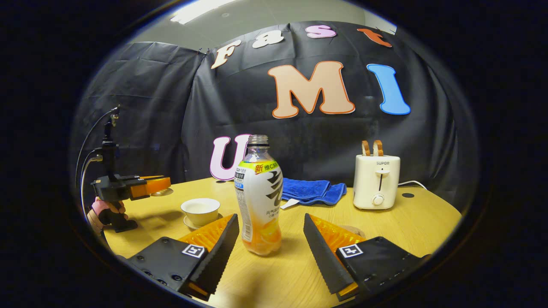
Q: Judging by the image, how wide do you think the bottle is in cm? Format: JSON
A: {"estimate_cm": 5.9}
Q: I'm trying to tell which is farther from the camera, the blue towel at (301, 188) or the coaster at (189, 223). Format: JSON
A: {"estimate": "blue towel"}
